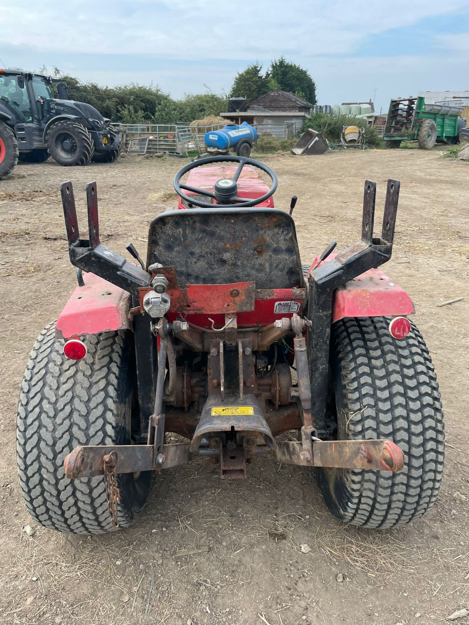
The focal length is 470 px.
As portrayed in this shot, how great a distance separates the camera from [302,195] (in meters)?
10.9

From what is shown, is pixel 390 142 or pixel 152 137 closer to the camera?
pixel 152 137

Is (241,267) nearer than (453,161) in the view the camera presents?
Yes

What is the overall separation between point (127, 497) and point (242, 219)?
1330mm

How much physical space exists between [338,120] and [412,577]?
2540cm

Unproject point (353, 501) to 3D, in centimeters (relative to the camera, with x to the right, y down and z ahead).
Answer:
(52, 82, 204)

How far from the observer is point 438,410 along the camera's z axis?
6.59 feet

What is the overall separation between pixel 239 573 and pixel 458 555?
1.03m

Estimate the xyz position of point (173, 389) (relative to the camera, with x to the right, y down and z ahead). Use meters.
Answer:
(-0.28, 0.36, 2.17)

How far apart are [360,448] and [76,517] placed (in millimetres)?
1272

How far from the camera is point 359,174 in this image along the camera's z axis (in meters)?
14.1

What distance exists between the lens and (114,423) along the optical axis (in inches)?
77.8

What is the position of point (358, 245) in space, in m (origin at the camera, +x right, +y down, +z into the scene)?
(0.56, -0.30, 2.10)

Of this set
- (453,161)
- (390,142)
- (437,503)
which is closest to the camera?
(437,503)

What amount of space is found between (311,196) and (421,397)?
938 cm

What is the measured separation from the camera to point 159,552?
2213mm

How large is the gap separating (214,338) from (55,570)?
1276 millimetres

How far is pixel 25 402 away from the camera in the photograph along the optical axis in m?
2.03

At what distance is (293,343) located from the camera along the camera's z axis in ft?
8.21

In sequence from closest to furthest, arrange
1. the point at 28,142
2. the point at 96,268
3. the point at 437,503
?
the point at 96,268 < the point at 437,503 < the point at 28,142

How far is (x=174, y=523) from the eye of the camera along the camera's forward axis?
2365mm

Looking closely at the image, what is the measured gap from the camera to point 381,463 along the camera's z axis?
4.95 feet

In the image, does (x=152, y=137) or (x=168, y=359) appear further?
(x=152, y=137)
